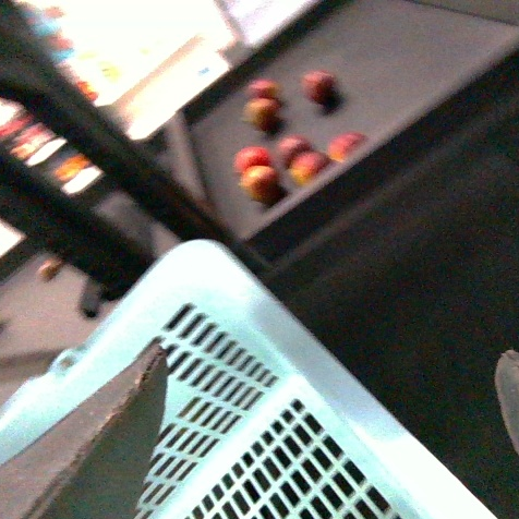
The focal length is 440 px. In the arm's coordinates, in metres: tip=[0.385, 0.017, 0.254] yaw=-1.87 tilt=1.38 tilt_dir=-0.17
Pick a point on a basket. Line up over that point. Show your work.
Basket: at (273, 436)
Going straight down, the gripper lands at: (483, 515)
Gap right in the image: about -0.198 m
Gap up in the image: about 0.134 m
Image right, in the arm's axes = (cos(yaw), sin(yaw)) = (cos(-1.87), sin(-1.87)) = (-0.295, -0.956)
Image up, in the arm's axes = (-sin(yaw), cos(yaw)) = (0.956, -0.295)
Move = gap right * image right + gap up * image up = -0.198 * (-0.295, -0.956) + 0.134 * (0.956, -0.295) = (0.187, 0.150) m
New position = tip + move = (0.385, 0.017) + (0.187, 0.150) = (0.572, 0.167) m
Length of the move = sqrt(0.187^2 + 0.150^2) = 0.240 m
Lined up to begin with (within 0.02 m)? 0.240 >= 0.02, so no
